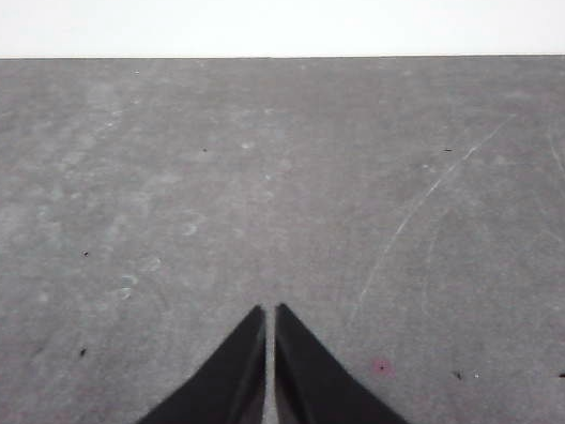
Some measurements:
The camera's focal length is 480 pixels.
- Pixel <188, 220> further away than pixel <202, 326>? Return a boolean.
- true
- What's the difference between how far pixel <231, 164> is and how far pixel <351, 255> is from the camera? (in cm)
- The gap is 10.5 centimeters.
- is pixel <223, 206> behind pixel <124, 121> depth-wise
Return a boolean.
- false
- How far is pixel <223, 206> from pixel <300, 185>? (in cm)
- The distance is about 6.8 centimeters.
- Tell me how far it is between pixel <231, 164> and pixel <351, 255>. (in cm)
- Around 15.7 centimeters, point to point.
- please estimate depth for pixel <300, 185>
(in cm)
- It's roughly 40.1 centimeters from the lens.
